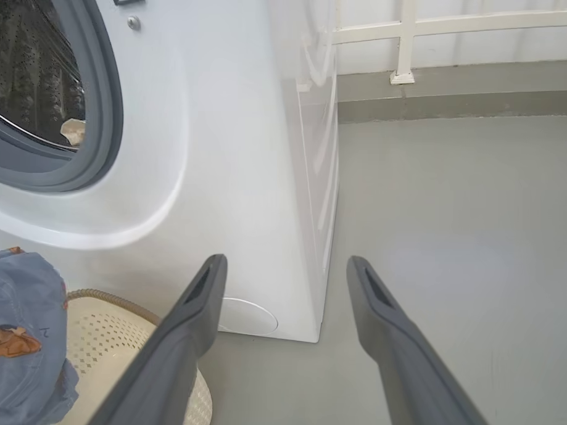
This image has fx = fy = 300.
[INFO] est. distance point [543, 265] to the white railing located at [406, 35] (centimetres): 70.7
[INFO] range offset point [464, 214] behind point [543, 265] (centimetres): 11.8
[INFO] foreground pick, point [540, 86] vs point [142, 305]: point [142, 305]
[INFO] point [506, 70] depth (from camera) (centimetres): 94.7
